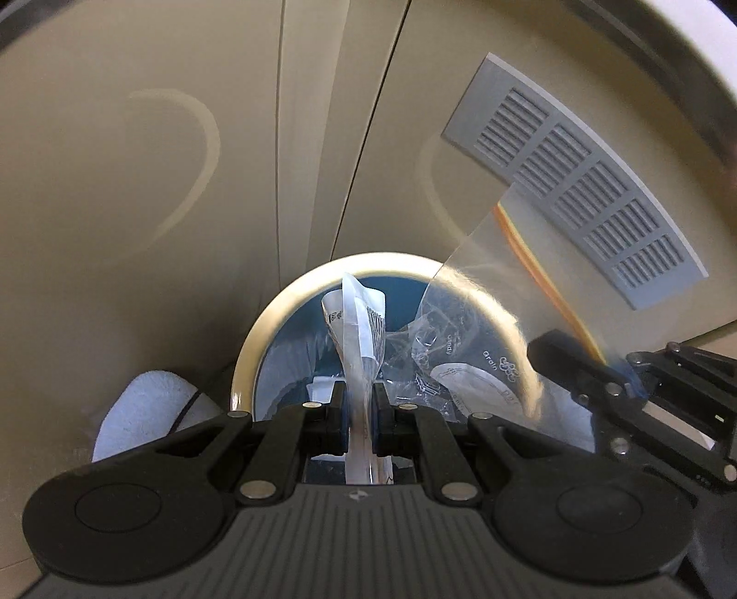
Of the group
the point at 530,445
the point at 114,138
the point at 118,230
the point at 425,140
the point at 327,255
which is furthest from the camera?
the point at 327,255

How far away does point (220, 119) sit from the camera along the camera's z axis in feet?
0.592

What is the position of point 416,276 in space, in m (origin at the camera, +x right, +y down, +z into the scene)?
(0.049, -0.030, 0.324)

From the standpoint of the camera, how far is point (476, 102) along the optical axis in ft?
0.645

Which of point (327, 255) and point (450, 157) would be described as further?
point (327, 255)

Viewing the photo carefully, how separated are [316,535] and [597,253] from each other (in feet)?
0.890

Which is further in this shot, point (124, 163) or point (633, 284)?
point (633, 284)

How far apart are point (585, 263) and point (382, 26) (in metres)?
0.238

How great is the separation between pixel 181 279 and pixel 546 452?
0.288 meters

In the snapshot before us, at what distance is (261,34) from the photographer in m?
0.150

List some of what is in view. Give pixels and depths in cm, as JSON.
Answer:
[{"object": "grey louvred vent", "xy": [580, 180], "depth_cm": 19.0}]

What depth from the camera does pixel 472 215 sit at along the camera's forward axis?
0.933 feet

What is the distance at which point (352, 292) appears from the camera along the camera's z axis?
0.498 ft

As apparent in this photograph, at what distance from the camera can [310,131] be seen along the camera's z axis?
288 mm

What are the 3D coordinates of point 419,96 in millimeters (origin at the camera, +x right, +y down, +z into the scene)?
(40, -155, 218)

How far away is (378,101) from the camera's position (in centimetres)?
24.4

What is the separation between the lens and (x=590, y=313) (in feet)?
0.901

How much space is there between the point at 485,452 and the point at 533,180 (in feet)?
0.687
